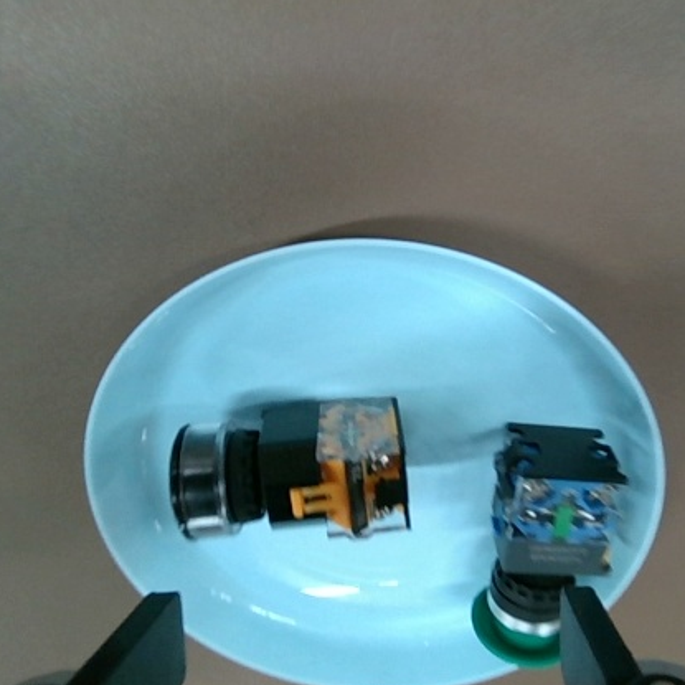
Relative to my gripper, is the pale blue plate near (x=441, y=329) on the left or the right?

right

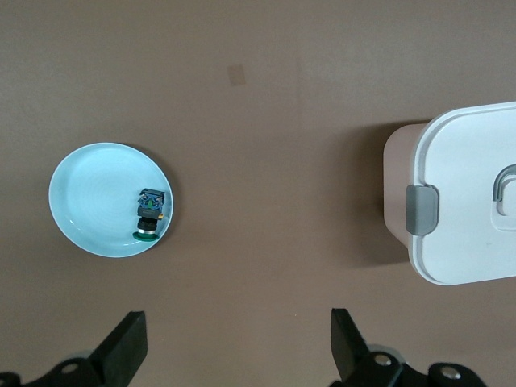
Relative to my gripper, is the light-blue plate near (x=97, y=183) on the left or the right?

left

